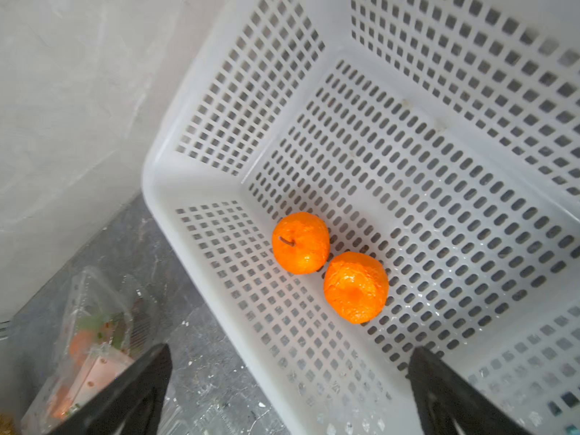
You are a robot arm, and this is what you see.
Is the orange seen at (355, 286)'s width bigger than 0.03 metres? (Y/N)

Y

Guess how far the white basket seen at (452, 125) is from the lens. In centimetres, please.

~21.4 centimetres

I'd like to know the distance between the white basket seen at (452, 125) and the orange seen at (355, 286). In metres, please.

~0.156 metres

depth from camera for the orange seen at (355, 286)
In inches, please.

~8.2 inches

